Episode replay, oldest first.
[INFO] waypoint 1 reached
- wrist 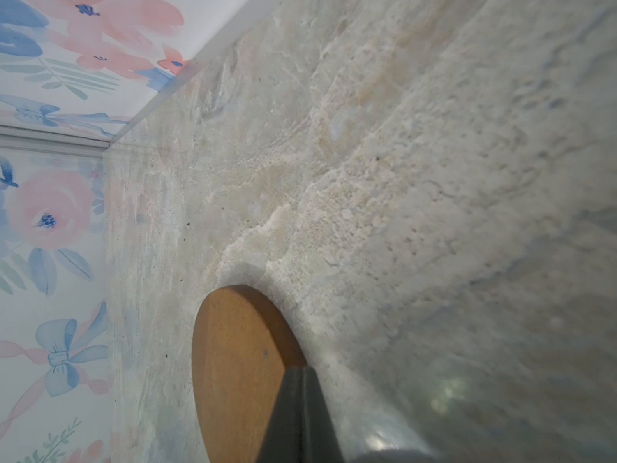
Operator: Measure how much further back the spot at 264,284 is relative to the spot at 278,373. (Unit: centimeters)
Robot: Approx. 2.5 centimetres.
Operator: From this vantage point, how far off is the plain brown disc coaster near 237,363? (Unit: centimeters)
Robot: Approx. 13.6 centimetres.
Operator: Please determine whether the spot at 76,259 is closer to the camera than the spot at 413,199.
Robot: No.
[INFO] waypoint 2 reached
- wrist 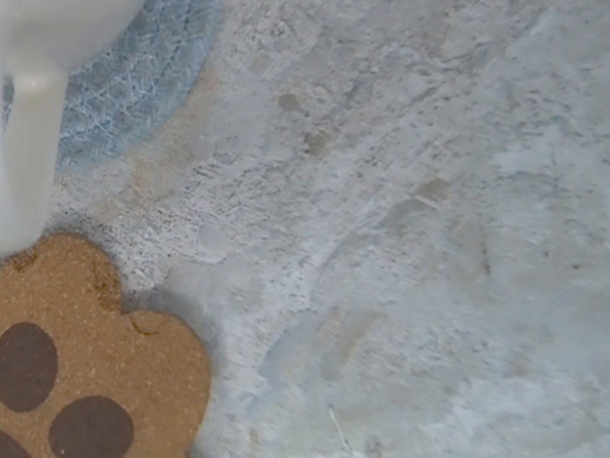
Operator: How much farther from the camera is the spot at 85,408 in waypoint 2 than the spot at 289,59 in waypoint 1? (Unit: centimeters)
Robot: 5.2 centimetres.
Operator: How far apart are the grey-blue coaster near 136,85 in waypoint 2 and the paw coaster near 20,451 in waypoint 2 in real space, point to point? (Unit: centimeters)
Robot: Approx. 10.5 centimetres.
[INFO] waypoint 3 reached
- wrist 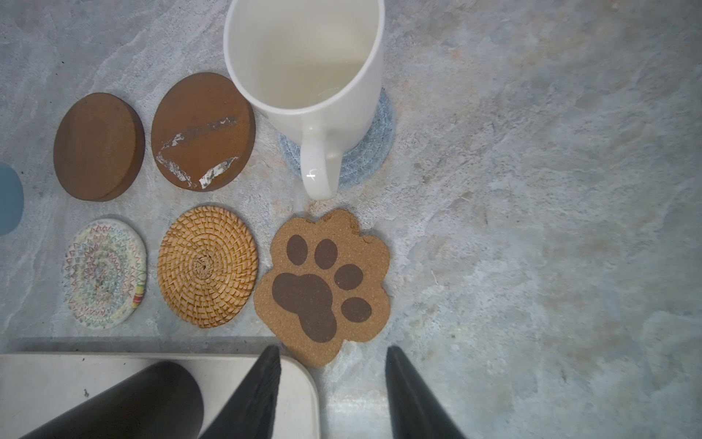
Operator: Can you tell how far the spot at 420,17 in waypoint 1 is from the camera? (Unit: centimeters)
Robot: Approx. 7.8 centimetres.
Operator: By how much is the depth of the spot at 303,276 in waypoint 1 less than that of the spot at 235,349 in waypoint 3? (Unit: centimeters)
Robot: 11.3 centimetres.
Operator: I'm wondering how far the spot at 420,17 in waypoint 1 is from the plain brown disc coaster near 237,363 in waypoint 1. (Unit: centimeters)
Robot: Approx. 14.7 centimetres.
